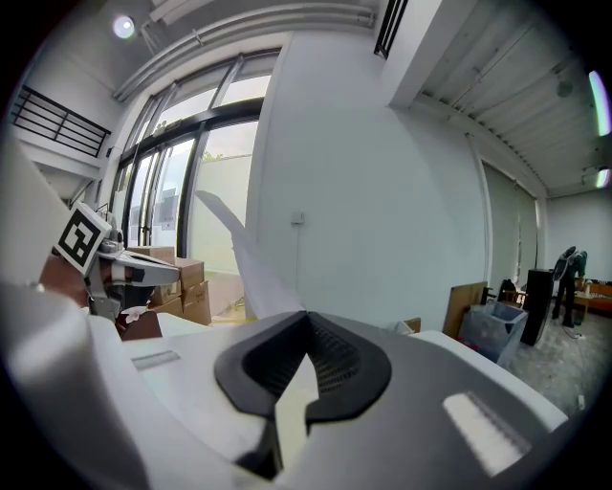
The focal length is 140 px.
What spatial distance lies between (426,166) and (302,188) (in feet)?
3.569

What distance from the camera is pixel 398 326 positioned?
2.978 ft

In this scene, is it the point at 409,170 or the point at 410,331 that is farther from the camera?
the point at 409,170

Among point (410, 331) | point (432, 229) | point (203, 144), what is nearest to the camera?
point (410, 331)

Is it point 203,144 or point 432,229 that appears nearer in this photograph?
point 432,229

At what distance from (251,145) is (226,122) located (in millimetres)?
571

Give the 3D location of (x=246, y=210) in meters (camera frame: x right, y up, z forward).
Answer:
(-0.434, 0.227, 0.971)

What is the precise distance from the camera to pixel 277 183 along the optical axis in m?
0.975

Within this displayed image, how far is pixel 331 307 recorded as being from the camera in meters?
0.954

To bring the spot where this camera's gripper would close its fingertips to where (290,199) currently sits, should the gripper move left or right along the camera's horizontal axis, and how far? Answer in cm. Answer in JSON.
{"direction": "left", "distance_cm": 11.0}

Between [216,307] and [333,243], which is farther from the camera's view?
[216,307]

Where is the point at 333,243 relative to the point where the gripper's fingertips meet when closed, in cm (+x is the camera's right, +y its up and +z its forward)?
(18.3, 4.2, 85.3)

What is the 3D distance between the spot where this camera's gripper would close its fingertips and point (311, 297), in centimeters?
91.6

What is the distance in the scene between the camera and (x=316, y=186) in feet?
3.168

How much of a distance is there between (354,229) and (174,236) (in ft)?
6.325

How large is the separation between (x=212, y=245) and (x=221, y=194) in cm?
53.5

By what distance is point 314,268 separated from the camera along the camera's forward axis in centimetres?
96.2

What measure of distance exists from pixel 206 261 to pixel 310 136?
5.085ft

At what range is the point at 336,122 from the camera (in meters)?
0.959

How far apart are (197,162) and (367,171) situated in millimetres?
1821

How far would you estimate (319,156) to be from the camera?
964 millimetres

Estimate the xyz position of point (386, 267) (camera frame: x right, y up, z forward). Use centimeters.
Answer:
(56.8, -18.2, 94.4)

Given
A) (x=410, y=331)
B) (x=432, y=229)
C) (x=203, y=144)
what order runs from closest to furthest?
(x=410, y=331) < (x=432, y=229) < (x=203, y=144)

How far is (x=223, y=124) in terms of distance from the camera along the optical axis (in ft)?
4.413

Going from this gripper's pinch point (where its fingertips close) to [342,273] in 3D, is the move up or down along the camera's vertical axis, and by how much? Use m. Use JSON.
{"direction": "down", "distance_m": 0.161}

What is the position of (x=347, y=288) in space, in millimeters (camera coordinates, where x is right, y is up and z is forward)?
(281, -323, 952)

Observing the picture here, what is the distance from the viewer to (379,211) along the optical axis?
94.9 cm
